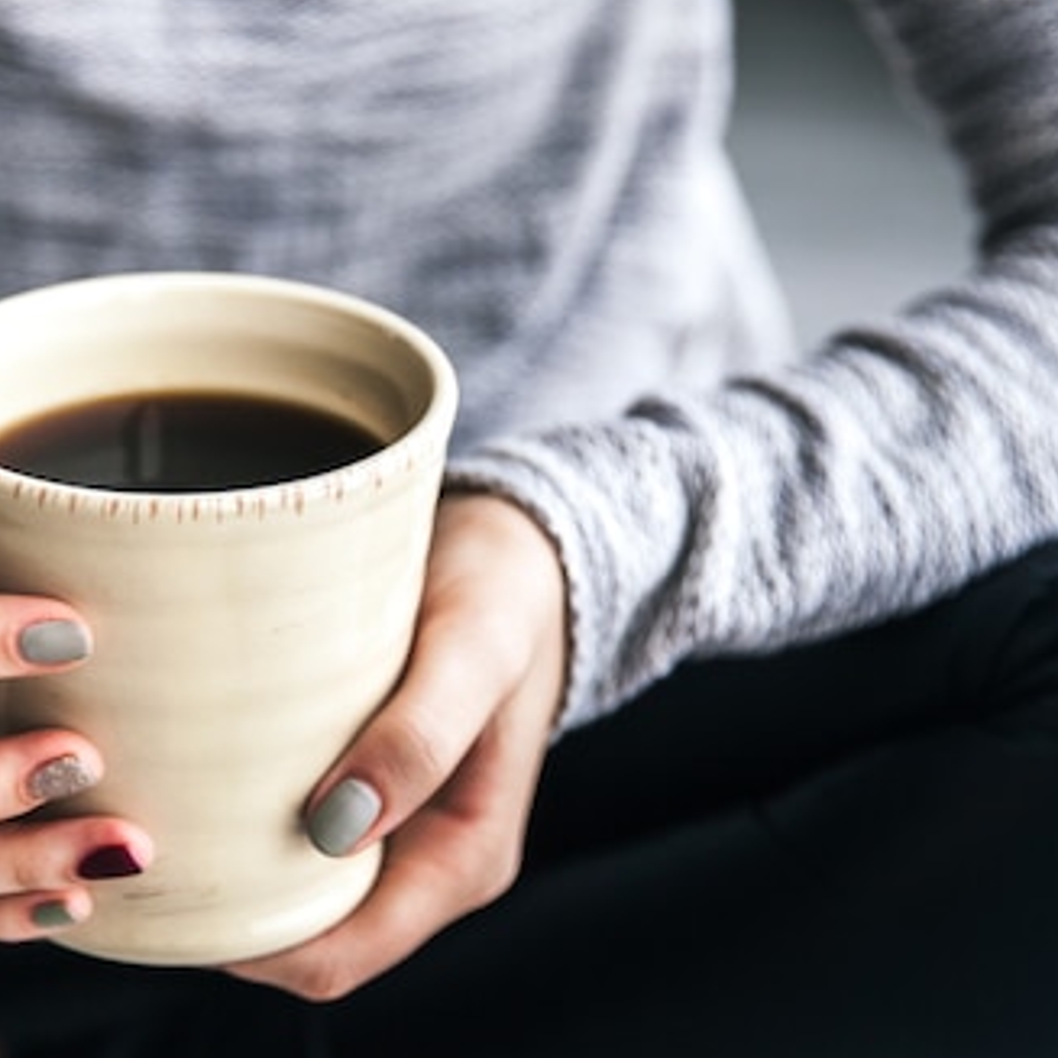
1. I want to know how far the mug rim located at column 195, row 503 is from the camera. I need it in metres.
roughly 0.499 m
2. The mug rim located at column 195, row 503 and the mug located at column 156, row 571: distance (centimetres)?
roughly 1.6 cm
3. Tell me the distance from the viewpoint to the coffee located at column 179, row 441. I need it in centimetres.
roughly 56.5 cm
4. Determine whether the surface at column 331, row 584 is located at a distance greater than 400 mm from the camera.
yes
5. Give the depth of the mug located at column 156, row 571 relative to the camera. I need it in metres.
roughly 0.509 m
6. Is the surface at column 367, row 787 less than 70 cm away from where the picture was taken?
yes
